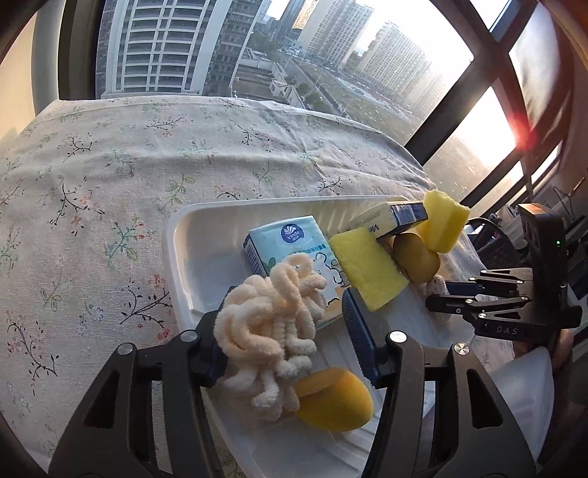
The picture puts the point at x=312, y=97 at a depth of 619 mm.
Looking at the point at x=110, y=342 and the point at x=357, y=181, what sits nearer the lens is the point at x=110, y=342.
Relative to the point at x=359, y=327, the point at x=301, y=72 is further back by 462 mm.
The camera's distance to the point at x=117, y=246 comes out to 121 mm.
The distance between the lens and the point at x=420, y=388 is 48 mm.
